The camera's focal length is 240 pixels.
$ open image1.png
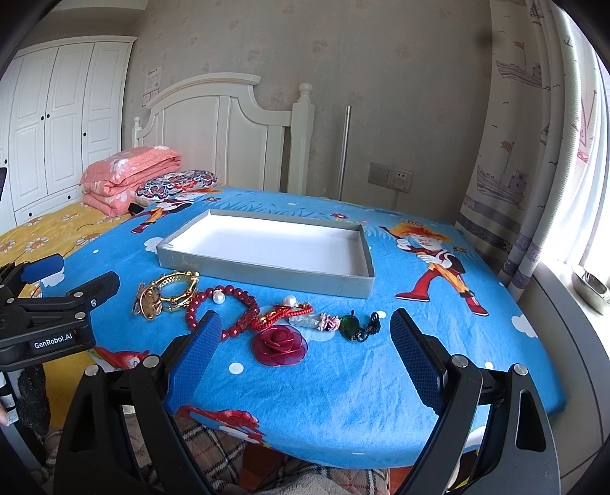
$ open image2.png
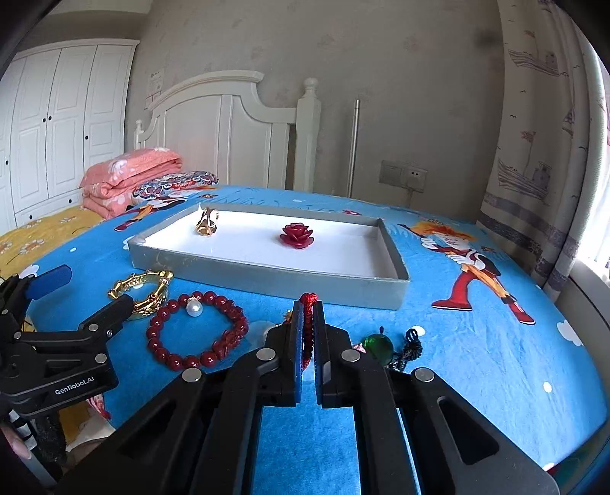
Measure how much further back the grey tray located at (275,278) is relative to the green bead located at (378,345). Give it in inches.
1.7
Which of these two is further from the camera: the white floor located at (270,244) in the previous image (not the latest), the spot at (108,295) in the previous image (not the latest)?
white floor located at (270,244) in the previous image (not the latest)
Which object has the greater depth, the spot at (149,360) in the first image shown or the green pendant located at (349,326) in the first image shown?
green pendant located at (349,326) in the first image shown
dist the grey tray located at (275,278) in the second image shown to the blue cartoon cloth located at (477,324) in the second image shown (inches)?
7.9
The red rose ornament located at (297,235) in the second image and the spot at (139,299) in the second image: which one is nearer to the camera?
spot at (139,299) in the second image
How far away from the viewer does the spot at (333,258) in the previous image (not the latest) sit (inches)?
14.1
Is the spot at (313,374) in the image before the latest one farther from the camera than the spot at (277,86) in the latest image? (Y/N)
N
